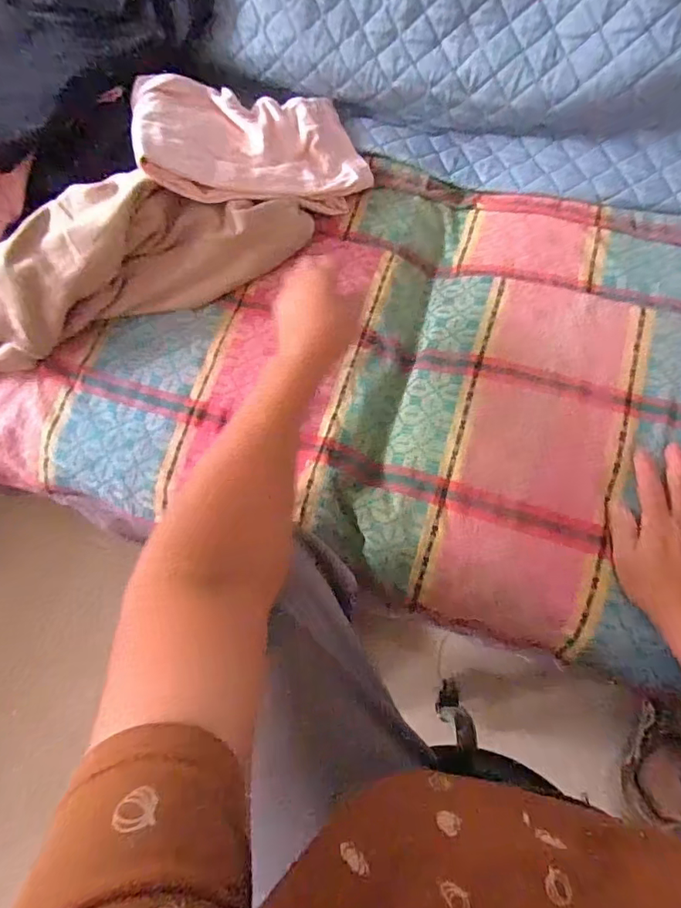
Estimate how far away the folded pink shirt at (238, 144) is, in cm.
62.5
